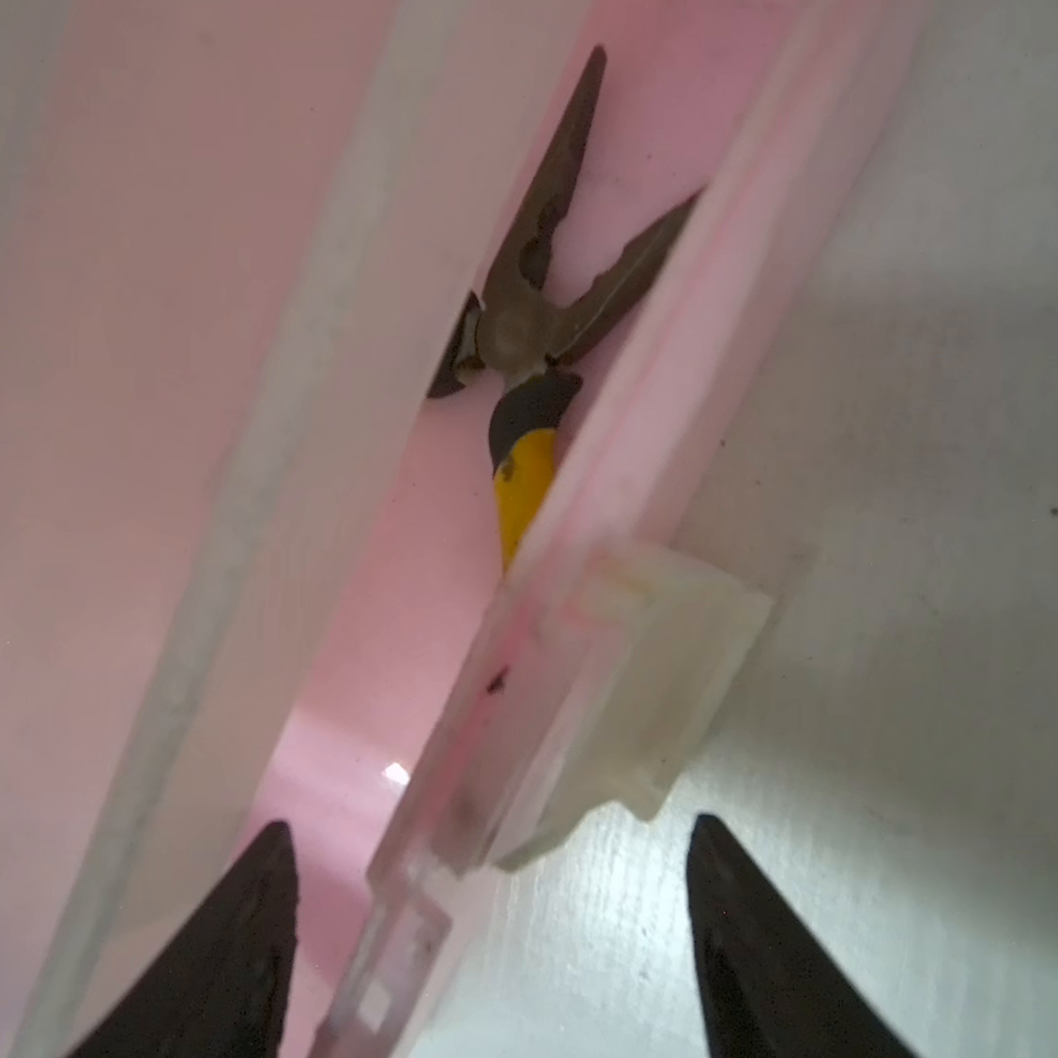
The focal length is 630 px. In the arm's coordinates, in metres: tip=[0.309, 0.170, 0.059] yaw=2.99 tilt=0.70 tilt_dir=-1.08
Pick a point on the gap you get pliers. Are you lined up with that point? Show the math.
Gap you get pliers: pixel (535, 338)
Spot straight below the gripper: (469, 864)
Gap right in the image ≈ -0.004 m
Gap up in the image ≈ 0.088 m
Image right, in the arm's axes = (cos(yaw), sin(yaw)) = (cos(2.99), sin(2.99)) = (-0.989, 0.151)
Image up, in the arm's axes = (-sin(yaw), cos(yaw)) = (-0.151, -0.989)
Move = gap right · image right + gap up · image up = -0.004 · (-0.989, 0.151) + 0.088 · (-0.151, -0.989) = (-0.009, -0.088) m
New position = tip + move = (0.309, 0.170) + (-0.009, -0.088) = (0.300, 0.082) m
Length of the move = √((-0.009)² + (-0.088)²) = 0.088 m
Lined up (within 0.02 m)? 0.088 ≥ 0.02, so no
